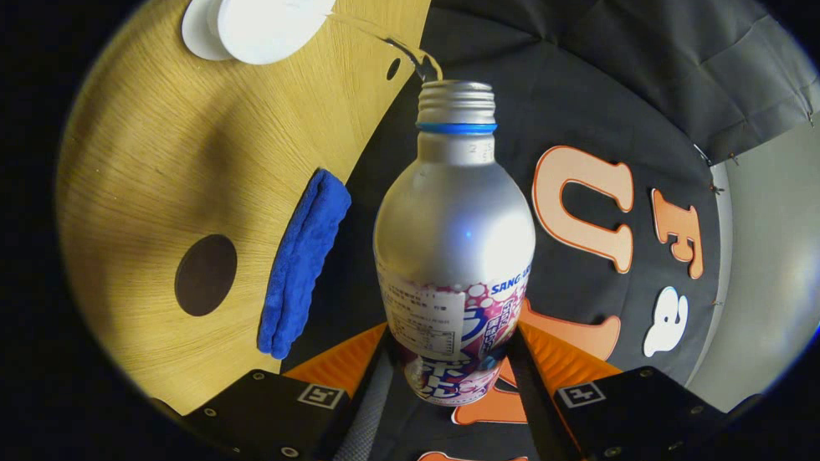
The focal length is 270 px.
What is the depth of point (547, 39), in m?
0.551
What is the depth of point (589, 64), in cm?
58.3
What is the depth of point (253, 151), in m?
0.179
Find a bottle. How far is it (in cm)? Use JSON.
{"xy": [453, 233], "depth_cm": 7.5}
